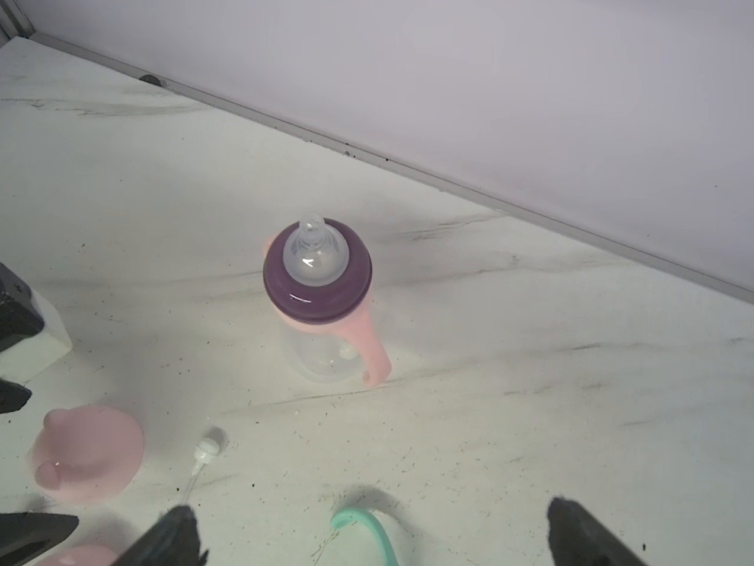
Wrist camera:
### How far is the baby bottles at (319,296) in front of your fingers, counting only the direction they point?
14.8 cm

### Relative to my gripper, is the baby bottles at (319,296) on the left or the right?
Left

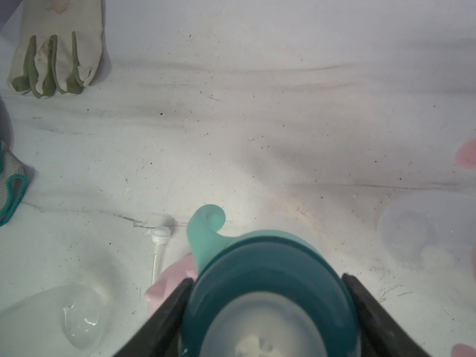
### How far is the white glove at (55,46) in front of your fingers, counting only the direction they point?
26.2 cm

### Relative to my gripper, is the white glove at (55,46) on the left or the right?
Left

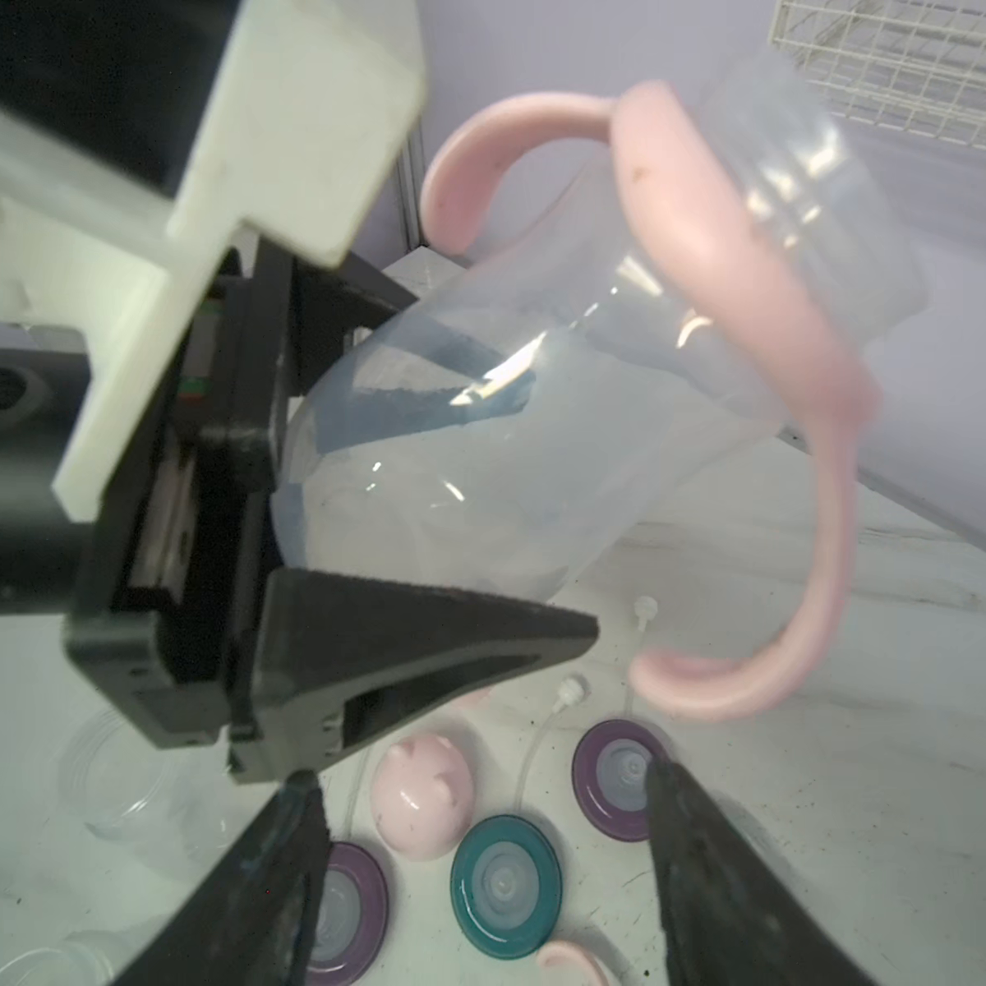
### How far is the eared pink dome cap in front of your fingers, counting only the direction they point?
15.5 cm

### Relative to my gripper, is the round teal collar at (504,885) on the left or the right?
Right

